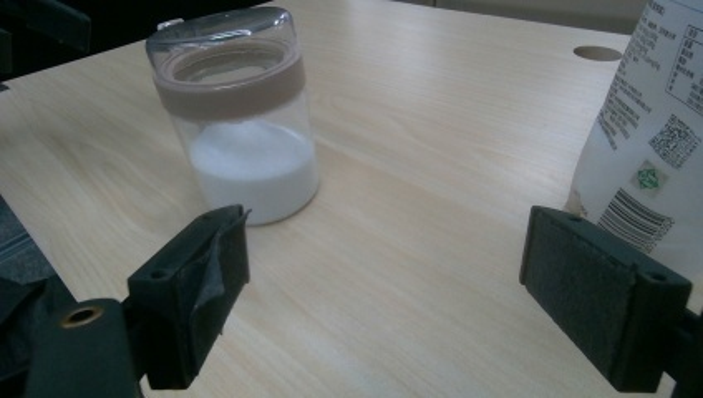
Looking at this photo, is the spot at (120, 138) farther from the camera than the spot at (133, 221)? Yes
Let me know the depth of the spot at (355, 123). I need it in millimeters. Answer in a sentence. Relative to the camera, the spot at (355, 123) sits at a depth of 320 millimeters.
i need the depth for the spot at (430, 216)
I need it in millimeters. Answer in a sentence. The camera sees the spot at (430, 216) at a depth of 226 millimeters.
